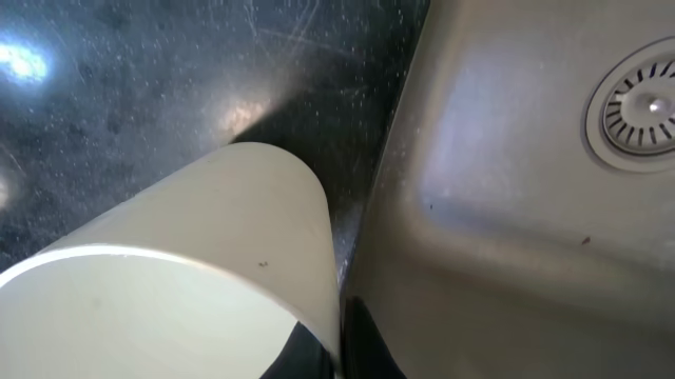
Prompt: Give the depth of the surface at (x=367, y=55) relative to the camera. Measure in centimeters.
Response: 11.8

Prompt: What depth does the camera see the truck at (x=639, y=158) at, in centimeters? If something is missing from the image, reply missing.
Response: missing

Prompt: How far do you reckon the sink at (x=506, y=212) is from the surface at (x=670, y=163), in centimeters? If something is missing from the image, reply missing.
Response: 13.2

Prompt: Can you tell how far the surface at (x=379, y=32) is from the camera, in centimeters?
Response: 11.4

